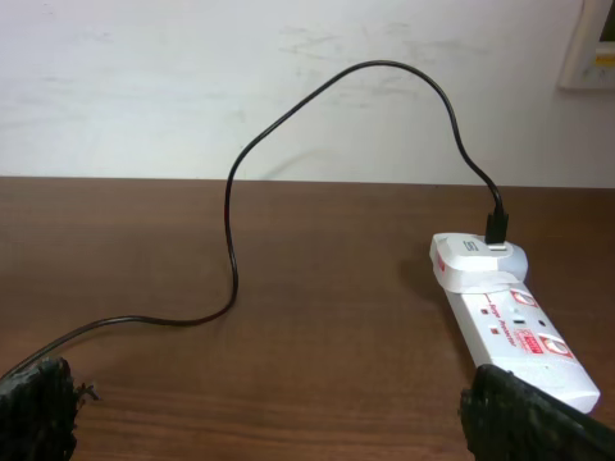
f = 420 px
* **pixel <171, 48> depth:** 53.1 cm
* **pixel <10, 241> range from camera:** 45.4 cm
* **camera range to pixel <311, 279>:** 41.6 cm
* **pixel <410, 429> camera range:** 27.7 cm
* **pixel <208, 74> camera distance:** 55.0 cm
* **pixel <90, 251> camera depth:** 44.2 cm
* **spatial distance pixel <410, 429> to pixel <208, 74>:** 48.0 cm
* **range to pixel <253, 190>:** 59.8 cm
